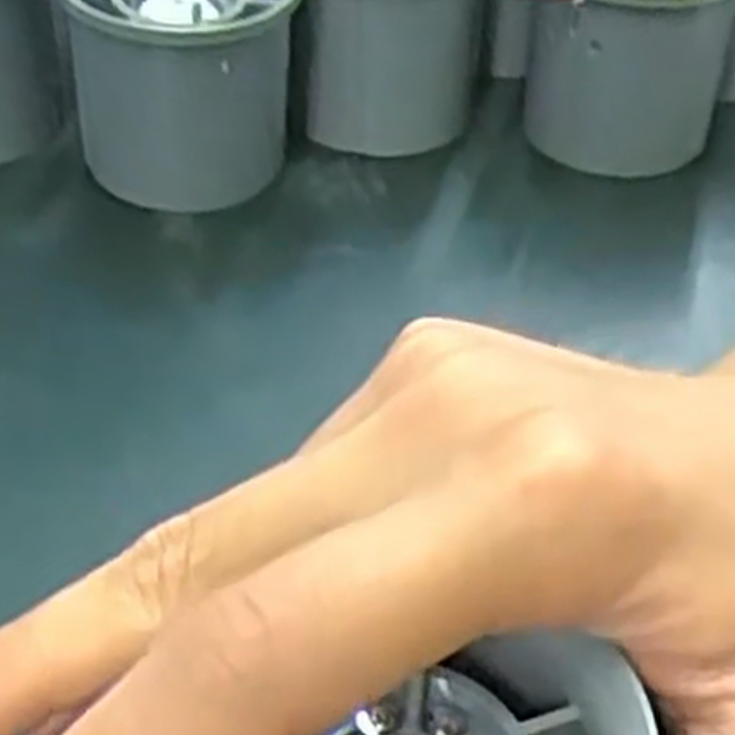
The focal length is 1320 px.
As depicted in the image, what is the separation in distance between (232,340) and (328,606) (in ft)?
0.501

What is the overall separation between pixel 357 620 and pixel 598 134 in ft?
0.729

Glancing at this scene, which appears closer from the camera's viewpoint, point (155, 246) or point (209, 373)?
point (209, 373)

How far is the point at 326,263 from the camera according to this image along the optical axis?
30.6 cm

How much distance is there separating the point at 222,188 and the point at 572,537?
19.3cm

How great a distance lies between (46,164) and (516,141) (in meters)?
0.120

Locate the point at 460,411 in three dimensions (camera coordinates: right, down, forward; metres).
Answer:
(0.011, 0.005, 0.161)

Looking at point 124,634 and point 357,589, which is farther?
point 124,634

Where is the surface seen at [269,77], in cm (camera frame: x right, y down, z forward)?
(-2.2, -6.6, 30.1)

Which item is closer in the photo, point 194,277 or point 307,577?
point 307,577

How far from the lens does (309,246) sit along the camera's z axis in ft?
1.018

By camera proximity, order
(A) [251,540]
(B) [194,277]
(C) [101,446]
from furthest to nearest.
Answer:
(B) [194,277] > (C) [101,446] > (A) [251,540]

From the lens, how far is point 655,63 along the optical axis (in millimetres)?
316

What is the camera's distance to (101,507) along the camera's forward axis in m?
0.243

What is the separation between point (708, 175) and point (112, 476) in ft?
0.593

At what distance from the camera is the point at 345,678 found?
0.134 metres

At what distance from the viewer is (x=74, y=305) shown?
0.291 metres

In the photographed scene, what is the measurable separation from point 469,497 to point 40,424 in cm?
14.1

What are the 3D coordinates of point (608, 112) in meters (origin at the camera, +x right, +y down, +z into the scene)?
(0.060, -0.063, 0.327)

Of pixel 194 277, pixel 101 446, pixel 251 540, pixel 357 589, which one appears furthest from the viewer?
pixel 194 277

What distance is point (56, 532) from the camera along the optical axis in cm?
23.9

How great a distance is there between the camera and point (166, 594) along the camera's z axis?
0.166 meters

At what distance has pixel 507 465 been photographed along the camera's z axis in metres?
0.146
